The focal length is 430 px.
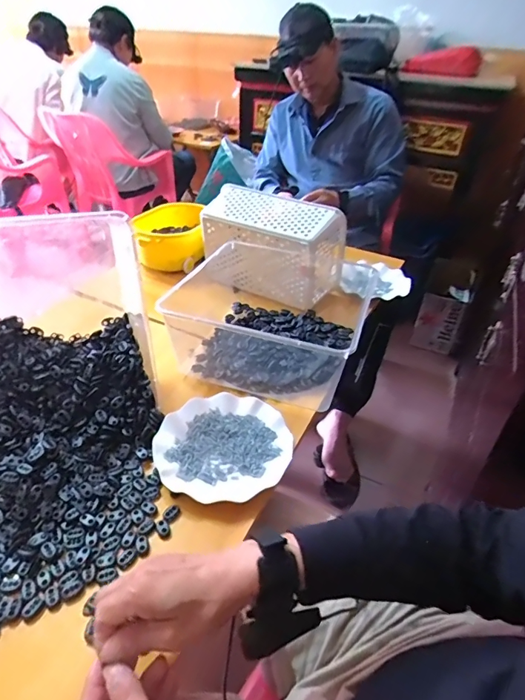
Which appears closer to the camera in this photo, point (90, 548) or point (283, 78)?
point (90, 548)

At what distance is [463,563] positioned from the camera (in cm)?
36.7

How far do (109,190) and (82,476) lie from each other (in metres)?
1.94

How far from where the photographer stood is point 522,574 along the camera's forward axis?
335mm

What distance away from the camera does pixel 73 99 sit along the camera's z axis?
1.97 meters

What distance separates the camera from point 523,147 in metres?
1.46

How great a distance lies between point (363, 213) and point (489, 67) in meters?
1.18

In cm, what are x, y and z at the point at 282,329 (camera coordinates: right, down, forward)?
(3.8, -3.9, 82.7)

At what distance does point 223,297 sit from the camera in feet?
3.15

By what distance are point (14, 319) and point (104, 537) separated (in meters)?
0.35

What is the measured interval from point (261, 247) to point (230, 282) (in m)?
0.15

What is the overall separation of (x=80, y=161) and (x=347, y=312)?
5.540 ft

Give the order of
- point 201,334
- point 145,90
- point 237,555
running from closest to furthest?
point 237,555 → point 201,334 → point 145,90

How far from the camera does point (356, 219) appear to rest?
4.859 ft

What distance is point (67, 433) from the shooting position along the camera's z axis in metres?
0.57

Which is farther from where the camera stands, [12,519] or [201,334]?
[201,334]

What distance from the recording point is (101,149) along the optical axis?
190.7cm

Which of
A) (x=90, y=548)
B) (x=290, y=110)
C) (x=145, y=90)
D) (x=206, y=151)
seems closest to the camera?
(x=90, y=548)

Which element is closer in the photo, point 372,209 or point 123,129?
point 372,209

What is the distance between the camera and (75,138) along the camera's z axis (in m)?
1.92

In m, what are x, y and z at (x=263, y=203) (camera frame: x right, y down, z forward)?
(0.002, -0.317, 0.924)

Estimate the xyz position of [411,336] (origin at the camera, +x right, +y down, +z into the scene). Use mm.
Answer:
(609, -56, 1750)

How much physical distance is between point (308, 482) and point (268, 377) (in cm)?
57.4
